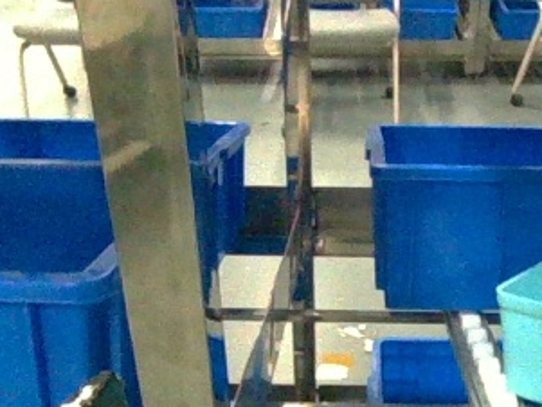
When point [94, 314] and point [497, 265] are compared by camera distance, the farther is point [497, 265].
In camera coordinates, point [379, 220] has a depth of 0.827 meters.
Of point [319, 206] and point [182, 87], nearest the camera position is point [182, 87].
Measured from the camera, point [63, 357] is 0.474 meters away.
From the viewpoint of this photo, point [90, 27] is 0.295 meters away.
As the crow flies, point [63, 357] to point [90, 27] is 0.251 meters.
